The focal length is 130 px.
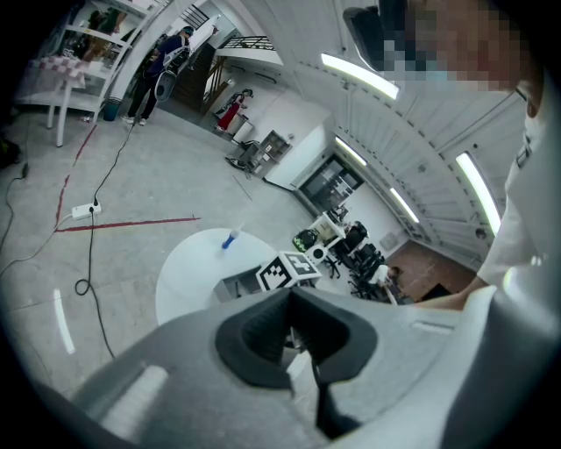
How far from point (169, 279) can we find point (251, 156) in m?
4.059

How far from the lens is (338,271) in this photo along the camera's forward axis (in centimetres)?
314.0

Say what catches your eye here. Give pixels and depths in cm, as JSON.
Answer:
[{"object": "table", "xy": [188, 263], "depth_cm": 28.4}]

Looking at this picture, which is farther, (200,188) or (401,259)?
(401,259)

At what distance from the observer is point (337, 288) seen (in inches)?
109.63

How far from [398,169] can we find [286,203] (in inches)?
133.85

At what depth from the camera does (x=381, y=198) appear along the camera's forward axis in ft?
13.918

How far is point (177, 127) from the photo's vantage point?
185.5cm

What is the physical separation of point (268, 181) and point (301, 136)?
162.9 centimetres

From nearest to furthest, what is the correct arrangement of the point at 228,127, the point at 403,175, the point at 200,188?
1. the point at 200,188
2. the point at 403,175
3. the point at 228,127

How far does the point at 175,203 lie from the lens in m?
1.124

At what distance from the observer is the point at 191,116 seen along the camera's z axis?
7.250 feet

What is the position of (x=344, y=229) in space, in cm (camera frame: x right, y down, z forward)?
(145.5, 11.0, 312.3)

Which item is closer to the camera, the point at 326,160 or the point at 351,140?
the point at 351,140

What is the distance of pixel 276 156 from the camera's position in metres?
3.526

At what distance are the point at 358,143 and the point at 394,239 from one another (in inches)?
150.41

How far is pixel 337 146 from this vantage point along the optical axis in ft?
14.422

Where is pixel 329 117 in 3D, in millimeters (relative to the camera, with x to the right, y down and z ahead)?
(1252, -3070, 3081)
